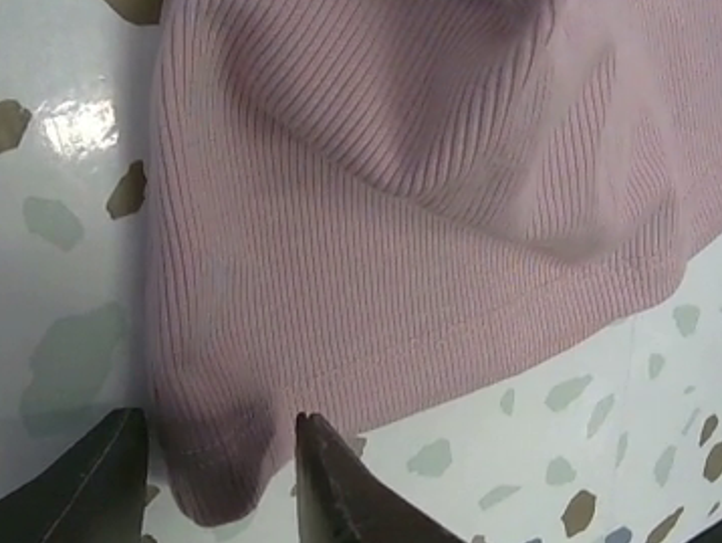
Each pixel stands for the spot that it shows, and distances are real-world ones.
[request] dist pixel (11, 435) to pixel (638, 364)? Tell me briefly.
[reply] I'd say 0.178 meters.
[request] Pixel (11, 435): less than 0.06 meters from camera? Write 1 for yes and 0 for no.
[reply] 0
[request] Which one is more in the foreground, pixel (297, 51) or pixel (686, 206)? Tell me briefly.
[reply] Pixel (297, 51).
[request] Tell me how far it is between pixel (654, 31) and pixel (29, 453). Tell me briefly.
[reply] Estimated: 0.160 meters.
[request] Tell me the distance from the camera to pixel (638, 364). Tell me briefly.
[reply] I'd say 0.240 meters.
[request] In the actual world, pixel (428, 235) is how far from pixel (297, 51)? Tell me briefly.
[reply] I get 0.061 meters.
[request] What's the distance to pixel (428, 235) from the camera position? Tell me briefly.
[reply] Looks like 0.166 meters.
